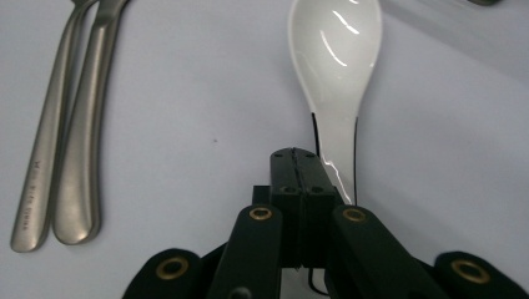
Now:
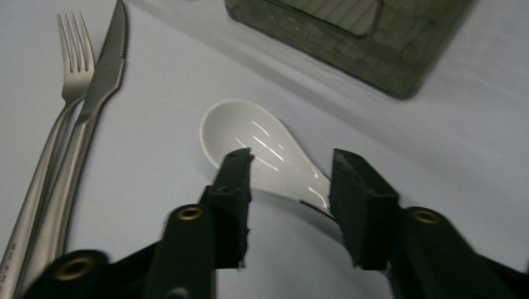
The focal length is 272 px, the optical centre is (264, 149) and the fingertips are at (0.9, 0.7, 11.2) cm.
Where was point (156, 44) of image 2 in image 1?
out of view
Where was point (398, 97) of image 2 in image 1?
[482, 3]
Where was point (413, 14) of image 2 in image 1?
out of view
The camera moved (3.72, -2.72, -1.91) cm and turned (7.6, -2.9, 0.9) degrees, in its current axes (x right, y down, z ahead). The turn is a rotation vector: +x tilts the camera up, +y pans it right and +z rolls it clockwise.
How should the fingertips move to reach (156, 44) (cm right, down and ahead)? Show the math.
In image 1: out of view, so can't triangulate
Depth by eye ≈ 20.3 cm
Right of the camera = (x − centre x) × depth ÷ focal length = (156 − 264) × 20.3 ÷ 272 = -8.1 cm
Down from the camera = (y − centre y) × depth ÷ focal length = (44 − 149) × 20.3 ÷ 272 = -7.8 cm
From the fingertips = (right, down, depth) − fingertips = (-8.1, -7.8, 20.3) − (0.9, 0.7, 11.2) = (-9.0, -8.5, 9.1) cm
If I closed now, would that point be between the fingertips? no
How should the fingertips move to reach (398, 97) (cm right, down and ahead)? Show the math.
In image 1: (482, 3)
Lens distortion: small
Without the rotation = (482, 3) rotated by (-7.6, 2.9, -0.9) degrees = (489, 38)
Shift in x = 489 − 398 = 91 px
Pixels from centre = 489 − 264 = 225 px
Depth = (focal length × move right − pixels from centre × move ahead) ÷ shift = (272 × 3.72 − 225 × (-1.91)) ÷ 91 = (1011.84 − (-429.75)) ÷ 91 = 1441.59 ÷ 91 = 15.8 cm
Right of the camera = (x − centre x) × depth ÷ focal length = (398 − 264) × 15.8 ÷ 272 = 7.8 cm
Down from the camera = (y − centre y) × depth ÷ focal length = (97 − 149) × 15.8 ÷ 272 = -3.0 cm
From the fingertips = (right, down, depth) − fingertips = (7.8, -3.0, 15.8) − (0.9, 0.7, 11.2) = (6.9, -3.7, 4.6) cm
If I closed now, would that point be between the fingertips? no
